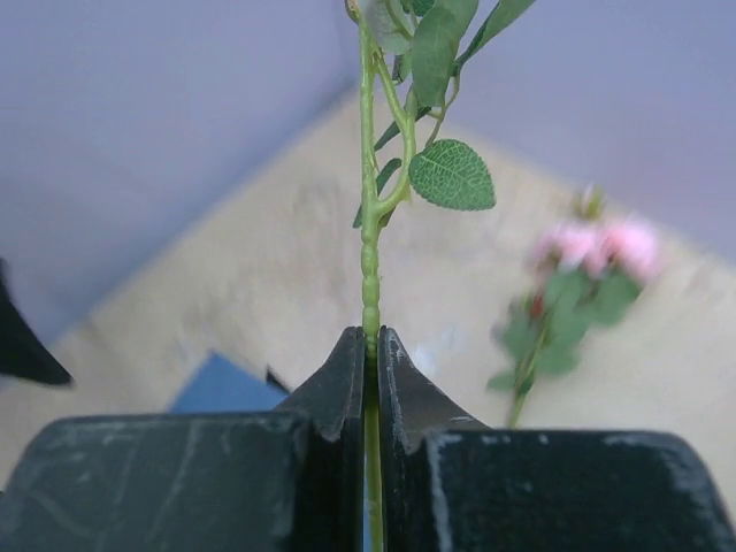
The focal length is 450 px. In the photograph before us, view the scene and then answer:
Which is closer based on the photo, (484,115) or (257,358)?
(257,358)

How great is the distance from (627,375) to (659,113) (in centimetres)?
25.2

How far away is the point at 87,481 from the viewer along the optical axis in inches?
1.22

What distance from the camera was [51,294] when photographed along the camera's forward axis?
51.5cm

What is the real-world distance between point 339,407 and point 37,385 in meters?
0.59

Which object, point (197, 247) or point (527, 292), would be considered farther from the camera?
point (197, 247)

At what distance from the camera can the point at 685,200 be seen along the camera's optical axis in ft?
1.49

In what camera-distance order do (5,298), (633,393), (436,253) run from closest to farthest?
(5,298)
(633,393)
(436,253)

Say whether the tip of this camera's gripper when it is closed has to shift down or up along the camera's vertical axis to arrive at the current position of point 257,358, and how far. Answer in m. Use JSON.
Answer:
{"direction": "down", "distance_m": 0.066}

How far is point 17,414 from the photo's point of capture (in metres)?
0.50

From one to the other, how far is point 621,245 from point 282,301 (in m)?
0.40

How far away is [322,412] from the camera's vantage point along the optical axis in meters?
0.08

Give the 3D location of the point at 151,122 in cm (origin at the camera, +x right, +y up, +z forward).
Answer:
(-25.5, 18.1, 50.5)

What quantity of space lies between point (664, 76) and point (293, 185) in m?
0.45

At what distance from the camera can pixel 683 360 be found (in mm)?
448

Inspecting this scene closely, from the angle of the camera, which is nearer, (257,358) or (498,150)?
(257,358)

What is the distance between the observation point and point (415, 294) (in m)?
0.53

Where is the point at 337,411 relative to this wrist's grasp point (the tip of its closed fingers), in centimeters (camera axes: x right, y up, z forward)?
(-0.6, -0.5, -6.9)

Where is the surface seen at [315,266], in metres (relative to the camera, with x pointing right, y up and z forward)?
(-0.077, 0.021, 0.564)

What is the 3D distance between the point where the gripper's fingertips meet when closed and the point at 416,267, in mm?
400

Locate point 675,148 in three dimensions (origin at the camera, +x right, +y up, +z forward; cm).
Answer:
(28.6, 12.9, 42.8)

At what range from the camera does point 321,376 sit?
9.9cm

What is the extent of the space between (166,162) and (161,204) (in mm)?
54

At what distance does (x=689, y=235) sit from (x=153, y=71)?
1.969 feet

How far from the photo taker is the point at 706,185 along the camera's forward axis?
432 millimetres

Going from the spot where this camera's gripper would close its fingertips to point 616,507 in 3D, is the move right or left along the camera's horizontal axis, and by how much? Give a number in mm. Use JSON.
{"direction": "right", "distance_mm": 17}

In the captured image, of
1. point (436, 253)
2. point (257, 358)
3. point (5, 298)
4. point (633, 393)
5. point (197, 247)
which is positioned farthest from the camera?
point (197, 247)
